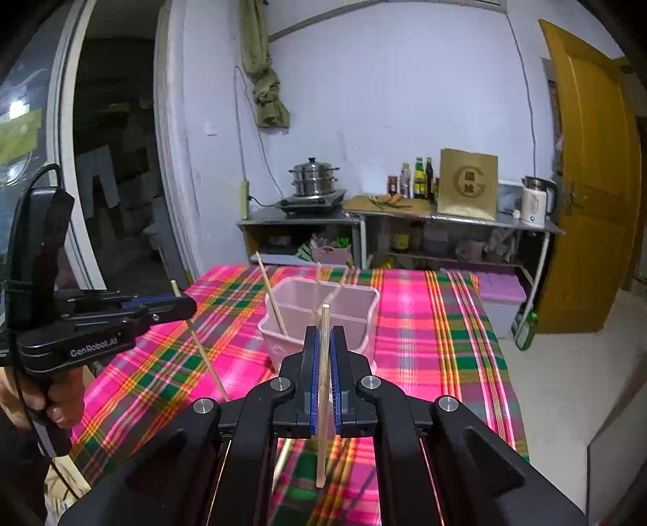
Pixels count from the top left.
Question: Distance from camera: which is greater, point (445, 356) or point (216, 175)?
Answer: point (216, 175)

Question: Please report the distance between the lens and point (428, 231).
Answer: 54.5 inches

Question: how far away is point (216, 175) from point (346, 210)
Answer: 28.5 inches

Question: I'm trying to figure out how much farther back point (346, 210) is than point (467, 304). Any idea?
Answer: 27.9 inches

